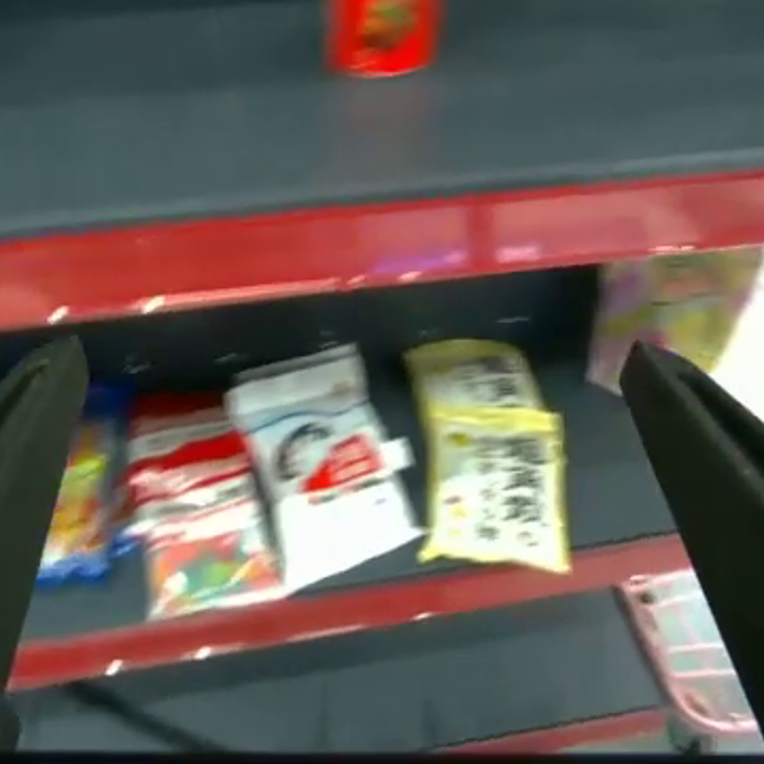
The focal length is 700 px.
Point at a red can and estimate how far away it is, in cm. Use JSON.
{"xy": [372, 45], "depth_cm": 42.3}
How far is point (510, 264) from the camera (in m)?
0.356
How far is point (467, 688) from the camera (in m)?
0.936
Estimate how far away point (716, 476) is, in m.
0.097
